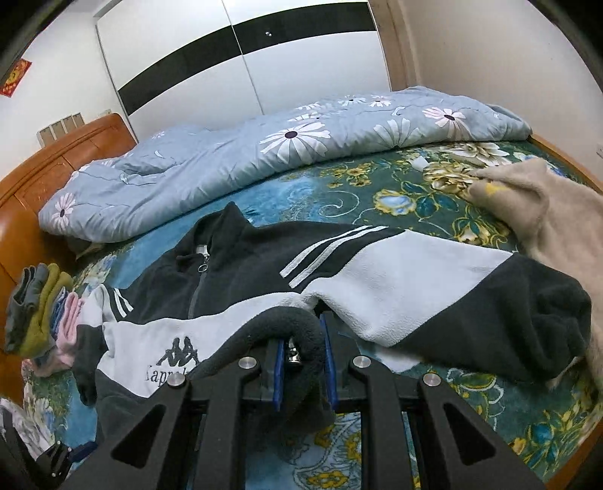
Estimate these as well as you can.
Input: I'm trying to figure out if the point at 166,209 or the point at 302,271 is closer to the camera. Which?
Output: the point at 302,271
Input: The point at 488,305 vs the point at 243,299, which is nearer the lens?
Output: the point at 488,305
Input: i need the depth for the point at 426,254
Output: 23.6 cm
Input: What's the camera depth reading for the point at 475,239?
Output: 25.3 cm
Input: How far does the camera sit from the point at 269,324?
Output: 9.6 cm
Input: Can you estimate how far the point at 488,305 is from the point at 475,239?
Output: 12.1 cm
Input: The point at 302,271 is how far from the point at 426,254?
Output: 14.8 cm
Input: The point at 166,209 is how far from the point at 243,299?
Output: 47.1 cm
